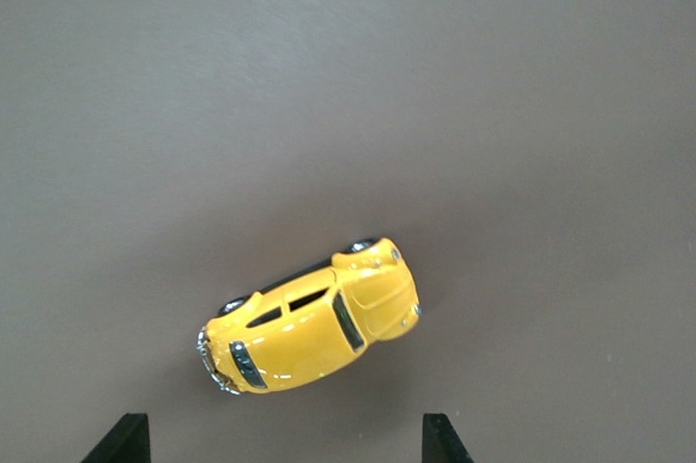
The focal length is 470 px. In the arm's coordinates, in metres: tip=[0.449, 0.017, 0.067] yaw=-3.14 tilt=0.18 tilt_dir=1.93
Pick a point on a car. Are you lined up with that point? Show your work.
Car: at (279, 337)
Where the gripper would land: (286, 360)
Gap right in the image ≈ -0.003 m
Gap up in the image ≈ 0.011 m
Image right, in the arm's axes = (cos(yaw), sin(yaw)) = (cos(-3.14), sin(-3.14)) = (-1.000, -0.002)
Image up, in the arm's axes = (-sin(yaw), cos(yaw)) = (0.002, -1.000)
Move = gap right × image right + gap up × image up = -0.003 × (-1.000, -0.002) + 0.011 × (0.002, -1.000) = (0.003, -0.011) m
Goal = tip + move = (0.449, 0.017) + (0.003, -0.011) = (0.452, 0.006) m
Distance to move = √(0.003² + (-0.011)²) = 0.011 m
Lined up (within 0.02 m)? 0.011 < 0.02, so yes
